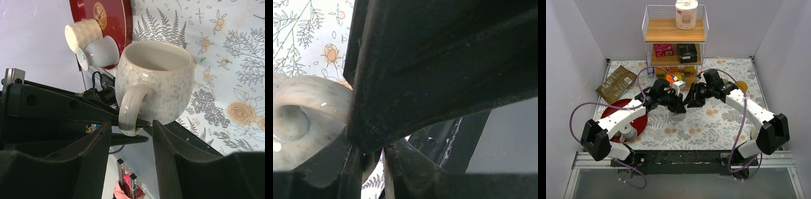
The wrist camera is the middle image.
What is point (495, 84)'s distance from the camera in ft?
0.275

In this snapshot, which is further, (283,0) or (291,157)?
(283,0)

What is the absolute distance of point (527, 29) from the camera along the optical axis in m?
0.077

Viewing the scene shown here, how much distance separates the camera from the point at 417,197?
0.149ft

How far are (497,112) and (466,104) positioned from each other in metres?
0.432

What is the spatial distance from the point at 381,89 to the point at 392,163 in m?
0.024

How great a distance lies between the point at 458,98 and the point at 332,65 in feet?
0.813

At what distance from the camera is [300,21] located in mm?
288

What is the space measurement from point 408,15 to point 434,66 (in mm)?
17

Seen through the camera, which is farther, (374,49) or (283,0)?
(283,0)

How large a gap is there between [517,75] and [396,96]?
35mm

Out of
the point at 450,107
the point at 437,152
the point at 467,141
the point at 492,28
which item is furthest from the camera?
the point at 467,141

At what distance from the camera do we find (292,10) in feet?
0.927

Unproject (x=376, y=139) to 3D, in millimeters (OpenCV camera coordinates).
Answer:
(-10, 14, 97)

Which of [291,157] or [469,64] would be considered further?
[291,157]

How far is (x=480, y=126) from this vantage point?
46.8 cm

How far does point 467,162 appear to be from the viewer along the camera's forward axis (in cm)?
45.2

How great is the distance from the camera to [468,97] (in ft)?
0.284

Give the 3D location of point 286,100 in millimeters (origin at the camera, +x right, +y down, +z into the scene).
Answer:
(-47, 0, 106)

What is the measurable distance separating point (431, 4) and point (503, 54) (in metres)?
0.026

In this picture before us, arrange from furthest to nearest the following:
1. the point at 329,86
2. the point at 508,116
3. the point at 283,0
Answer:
the point at 508,116 → the point at 283,0 → the point at 329,86

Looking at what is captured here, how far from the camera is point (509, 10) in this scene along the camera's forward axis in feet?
0.222

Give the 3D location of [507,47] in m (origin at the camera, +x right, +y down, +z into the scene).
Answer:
(0.028, -0.014, 0.080)
